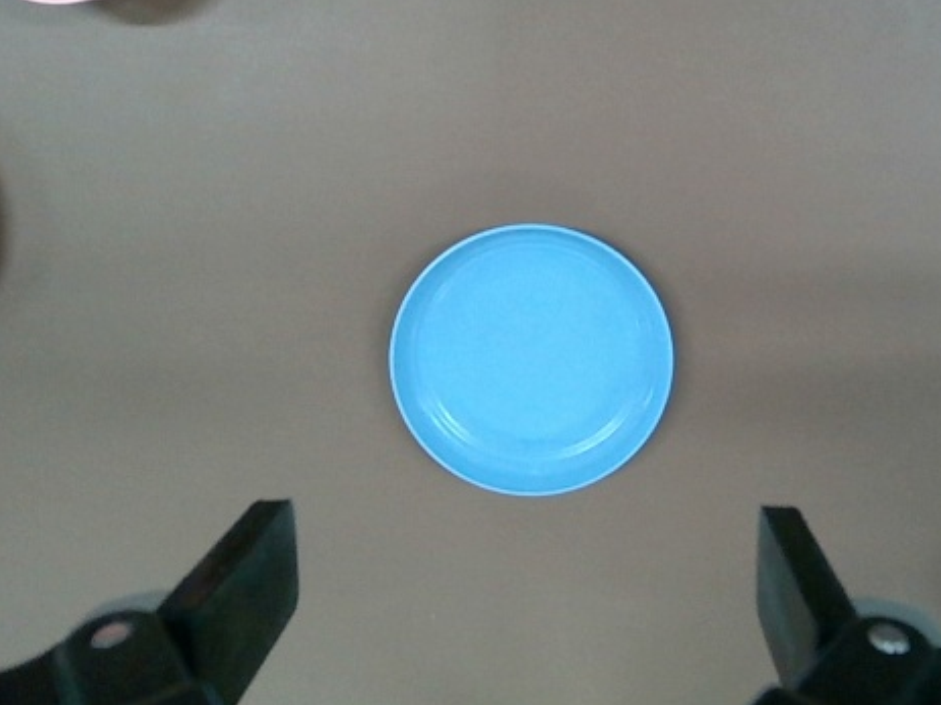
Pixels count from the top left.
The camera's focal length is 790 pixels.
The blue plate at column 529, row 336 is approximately 199mm in width.
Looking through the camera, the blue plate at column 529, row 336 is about 567mm away.
